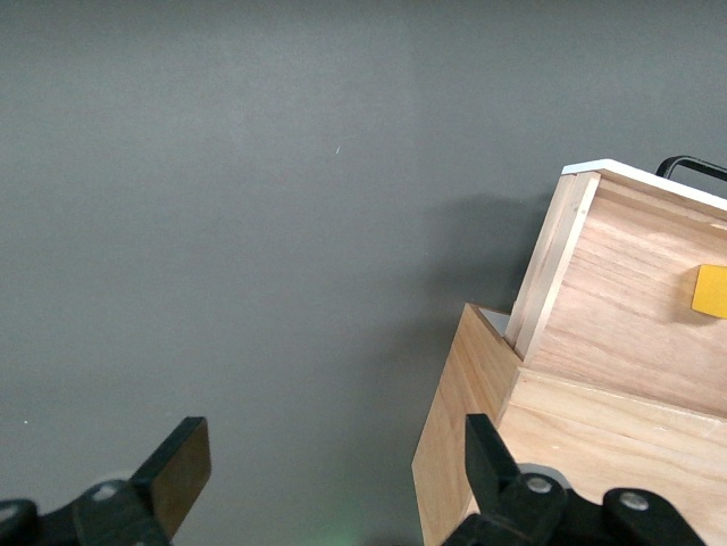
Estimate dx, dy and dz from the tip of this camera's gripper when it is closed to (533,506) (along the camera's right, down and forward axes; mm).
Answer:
(47, -11, -67)

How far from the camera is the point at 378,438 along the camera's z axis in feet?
2.077

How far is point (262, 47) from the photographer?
50.6 cm

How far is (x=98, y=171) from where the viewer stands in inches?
21.23

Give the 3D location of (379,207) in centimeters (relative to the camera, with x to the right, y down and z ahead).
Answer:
(1.6, -8.8, 55.2)

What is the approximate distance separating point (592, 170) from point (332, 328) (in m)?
0.358

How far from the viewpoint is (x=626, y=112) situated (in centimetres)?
52.5

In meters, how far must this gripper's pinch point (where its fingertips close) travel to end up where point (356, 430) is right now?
0.491

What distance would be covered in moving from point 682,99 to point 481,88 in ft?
0.794

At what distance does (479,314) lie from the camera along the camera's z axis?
543mm

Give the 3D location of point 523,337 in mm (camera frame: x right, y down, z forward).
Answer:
(150, 57, 423)

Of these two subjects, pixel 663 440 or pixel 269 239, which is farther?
pixel 269 239

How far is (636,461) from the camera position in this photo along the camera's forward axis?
15.66 inches

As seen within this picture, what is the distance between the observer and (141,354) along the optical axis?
600 millimetres

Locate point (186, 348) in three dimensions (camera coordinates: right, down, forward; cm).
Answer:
(-24.5, 9.6, 59.8)

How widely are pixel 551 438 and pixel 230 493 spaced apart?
19.23 inches

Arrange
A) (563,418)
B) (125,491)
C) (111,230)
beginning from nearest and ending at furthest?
(125,491), (563,418), (111,230)

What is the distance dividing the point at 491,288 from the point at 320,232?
0.234 meters

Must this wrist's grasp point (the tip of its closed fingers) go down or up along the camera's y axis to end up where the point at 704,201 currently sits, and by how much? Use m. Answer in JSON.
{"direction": "up", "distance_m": 0.127}

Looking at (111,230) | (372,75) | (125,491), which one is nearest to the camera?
(125,491)

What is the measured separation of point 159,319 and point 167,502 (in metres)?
0.518

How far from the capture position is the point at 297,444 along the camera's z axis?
635 mm

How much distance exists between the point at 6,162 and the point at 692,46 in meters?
0.830

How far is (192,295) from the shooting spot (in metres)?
0.579

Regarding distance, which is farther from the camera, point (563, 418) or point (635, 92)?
point (635, 92)

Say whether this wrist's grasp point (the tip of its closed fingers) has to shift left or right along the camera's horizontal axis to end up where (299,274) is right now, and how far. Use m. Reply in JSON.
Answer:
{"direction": "left", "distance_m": 0.078}

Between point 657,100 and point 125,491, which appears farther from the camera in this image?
point 657,100
